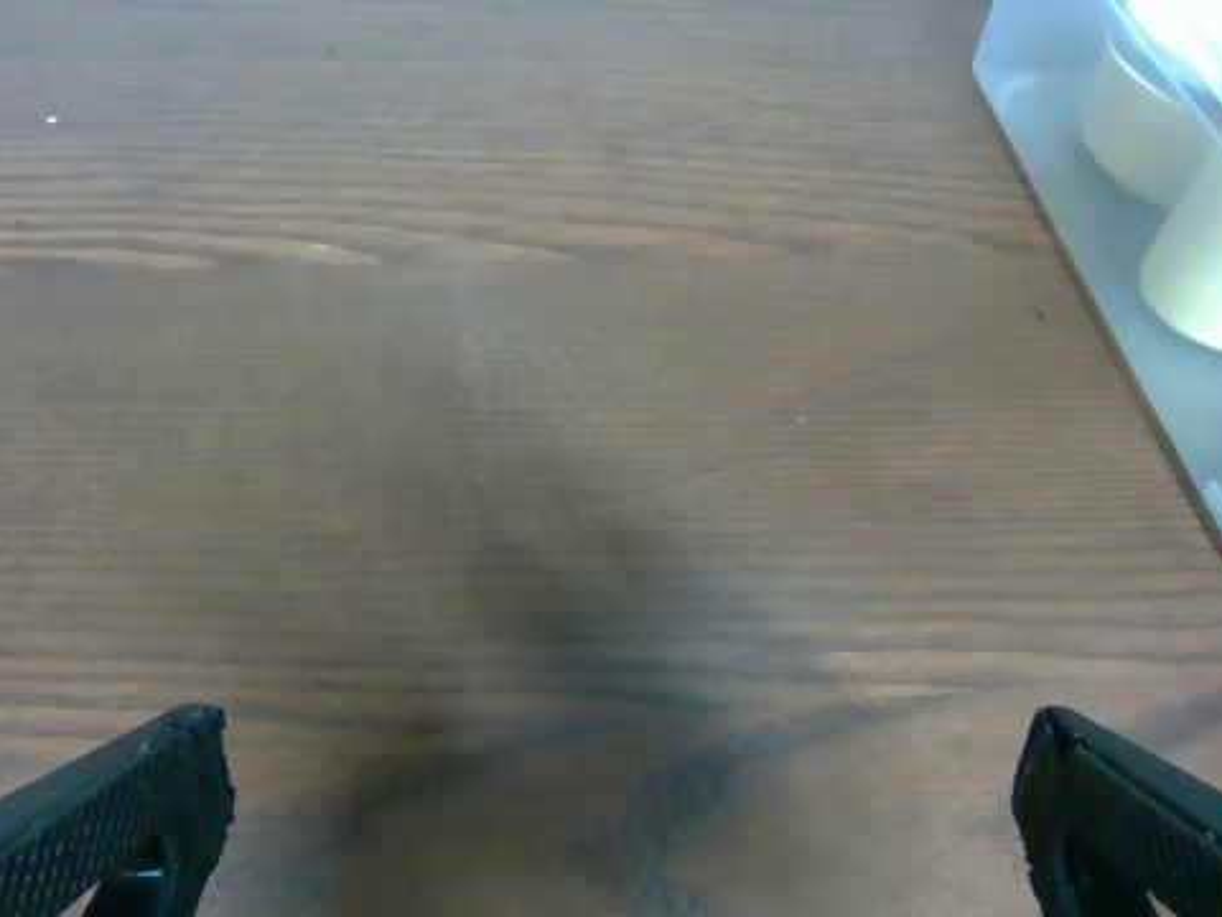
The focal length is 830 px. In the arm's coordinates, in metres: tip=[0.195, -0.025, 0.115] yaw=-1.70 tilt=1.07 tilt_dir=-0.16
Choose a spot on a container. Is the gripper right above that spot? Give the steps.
Container: at (1207, 118)
Going straight down, the gripper lands at: (571, 902)
Gap right in the picture ≈ 0.190 m
Gap up in the picture ≈ 0.210 m
Picture right, in the arm's axes = (cos(yaw), sin(yaw)) = (cos(-1.70), sin(-1.70)) = (-0.129, -0.992)
Picture up, in the arm's axes = (-sin(yaw), cos(yaw)) = (0.992, -0.129)
Move = gap right * picture right + gap up * picture up = 0.190 * (-0.129, -0.992) + 0.210 * (0.992, -0.129) = (0.184, -0.216) m
Target = tip + move = (0.195, -0.025) + (0.184, -0.216) = (0.379, -0.241) m
Length of the move = sqrt(0.184^2 + (-0.216)^2) = 0.284 m
Lined up (within 0.02 m)? 0.284 >= 0.02, so no
